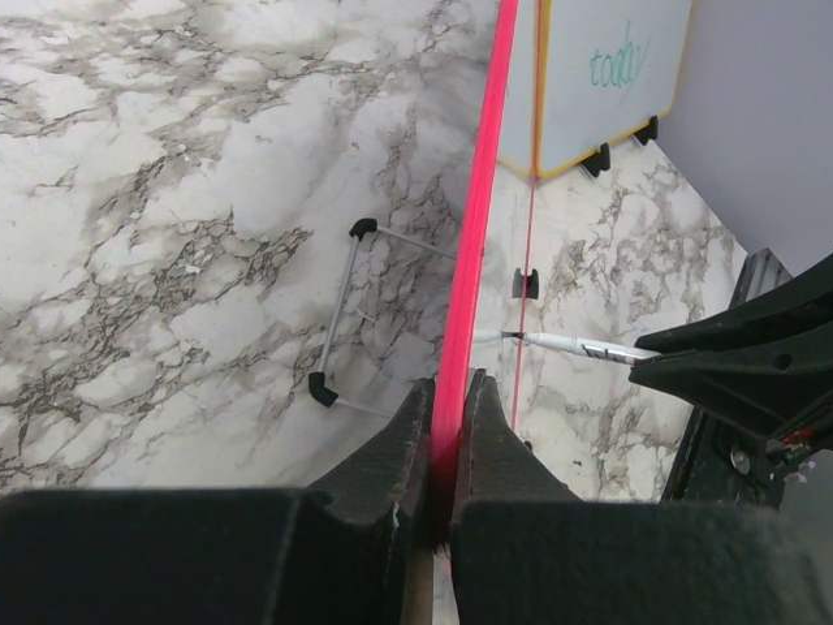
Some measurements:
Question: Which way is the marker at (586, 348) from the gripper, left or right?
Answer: Right.

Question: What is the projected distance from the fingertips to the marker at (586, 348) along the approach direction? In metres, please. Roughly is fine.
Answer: 0.11 m.

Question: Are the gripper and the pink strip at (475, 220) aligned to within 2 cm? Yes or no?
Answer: No.

